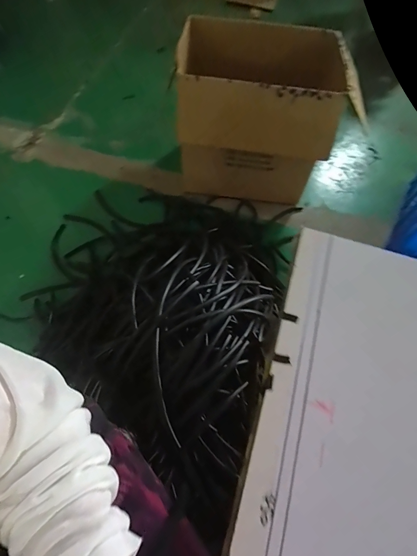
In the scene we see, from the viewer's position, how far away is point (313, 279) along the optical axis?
1.257 feet

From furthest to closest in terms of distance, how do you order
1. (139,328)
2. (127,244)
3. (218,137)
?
(127,244) → (218,137) → (139,328)

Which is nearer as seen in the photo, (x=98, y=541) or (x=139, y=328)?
(x=98, y=541)

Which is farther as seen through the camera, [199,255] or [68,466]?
[199,255]

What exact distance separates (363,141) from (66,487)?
5.807 feet

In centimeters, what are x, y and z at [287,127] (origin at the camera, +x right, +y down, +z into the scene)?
(25.4, -48.7, 99.7)

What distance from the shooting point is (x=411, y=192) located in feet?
4.21

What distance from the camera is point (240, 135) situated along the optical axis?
1039 mm

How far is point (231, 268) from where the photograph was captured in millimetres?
958

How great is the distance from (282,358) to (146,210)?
1.04 meters

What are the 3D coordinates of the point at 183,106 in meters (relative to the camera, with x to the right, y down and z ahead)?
(-0.077, -0.534, 0.959)

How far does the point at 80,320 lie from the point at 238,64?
41.78 inches

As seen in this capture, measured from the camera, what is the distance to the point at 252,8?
2.07m

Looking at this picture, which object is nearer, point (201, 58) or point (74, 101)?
point (201, 58)

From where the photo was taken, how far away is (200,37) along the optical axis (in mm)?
1052

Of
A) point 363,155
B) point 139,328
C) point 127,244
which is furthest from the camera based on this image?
point 363,155

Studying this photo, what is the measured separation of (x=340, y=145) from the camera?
4.888ft

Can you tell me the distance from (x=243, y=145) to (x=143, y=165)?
514 mm

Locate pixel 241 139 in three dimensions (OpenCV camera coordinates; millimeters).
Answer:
(112, -475, 1053)

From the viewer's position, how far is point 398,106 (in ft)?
5.61

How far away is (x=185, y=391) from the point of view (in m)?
0.64

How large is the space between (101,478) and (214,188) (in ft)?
3.92

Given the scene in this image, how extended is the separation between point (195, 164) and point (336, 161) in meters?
0.70
